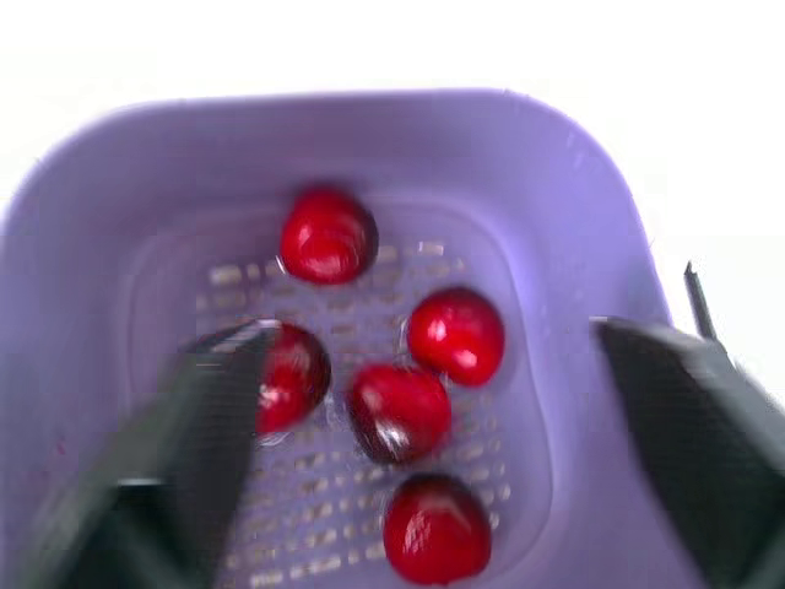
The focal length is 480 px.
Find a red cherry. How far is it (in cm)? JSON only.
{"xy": [437, 528], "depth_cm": 13.7}
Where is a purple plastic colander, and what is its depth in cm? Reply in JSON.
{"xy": [140, 246], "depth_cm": 14.2}
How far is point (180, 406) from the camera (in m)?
0.064
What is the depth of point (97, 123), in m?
0.095
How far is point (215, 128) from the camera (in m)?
0.104
